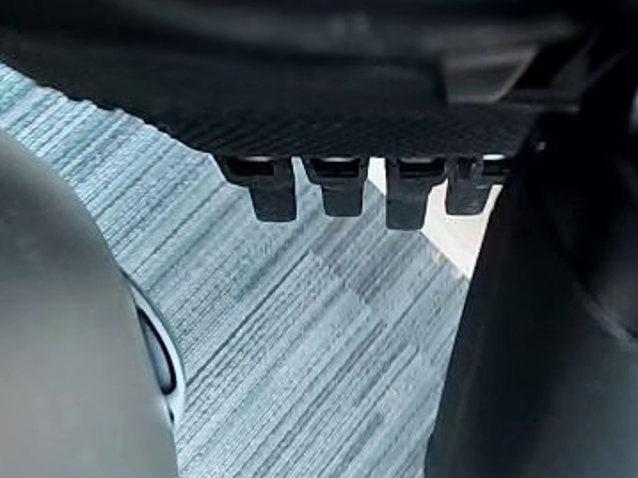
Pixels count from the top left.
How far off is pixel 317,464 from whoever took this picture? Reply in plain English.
From where the picture was taken, pixel 317,464 is about 583mm away.

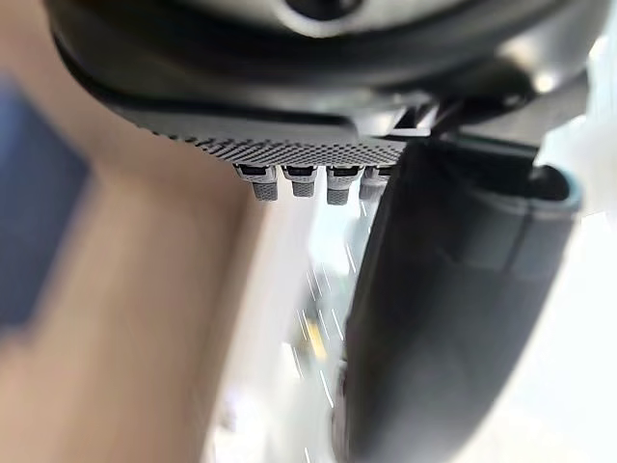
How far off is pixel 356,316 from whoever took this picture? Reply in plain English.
From where the picture was taken, pixel 356,316 is about 65mm away.

